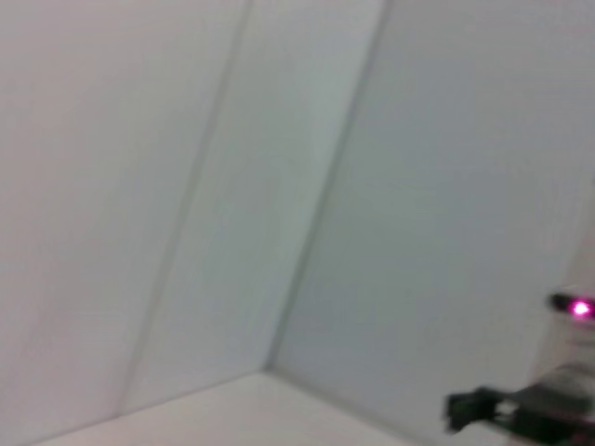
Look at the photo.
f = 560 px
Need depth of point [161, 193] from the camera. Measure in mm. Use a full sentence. The z-distance from the camera to point [161, 193] is 583 millimetres.
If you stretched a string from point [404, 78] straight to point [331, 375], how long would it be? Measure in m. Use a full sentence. Between point [404, 78] and point [331, 375], the distance is 0.504 metres.
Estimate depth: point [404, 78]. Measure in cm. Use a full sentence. The distance from the camera to point [404, 78] is 92.8 centimetres.
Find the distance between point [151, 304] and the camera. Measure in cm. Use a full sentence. Point [151, 304] has a depth from the camera of 62.6 centimetres.
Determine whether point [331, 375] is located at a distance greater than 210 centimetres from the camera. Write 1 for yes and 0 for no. 0
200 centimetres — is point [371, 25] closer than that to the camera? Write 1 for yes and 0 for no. 1
